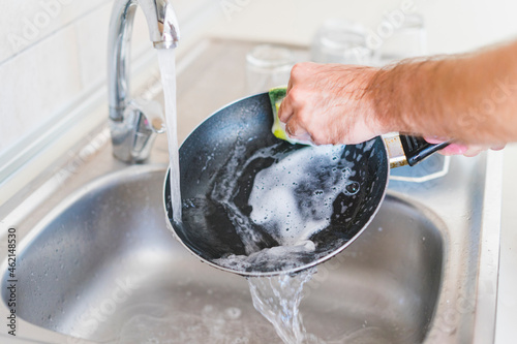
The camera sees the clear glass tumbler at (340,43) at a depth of 124.1 cm.
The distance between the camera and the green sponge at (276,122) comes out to 95.5 cm.
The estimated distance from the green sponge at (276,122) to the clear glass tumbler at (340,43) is 32.4 cm.
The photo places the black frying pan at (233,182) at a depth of 94.8 cm.
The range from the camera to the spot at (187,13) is 139.0 cm.
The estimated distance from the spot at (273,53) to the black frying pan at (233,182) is 32.9 cm.
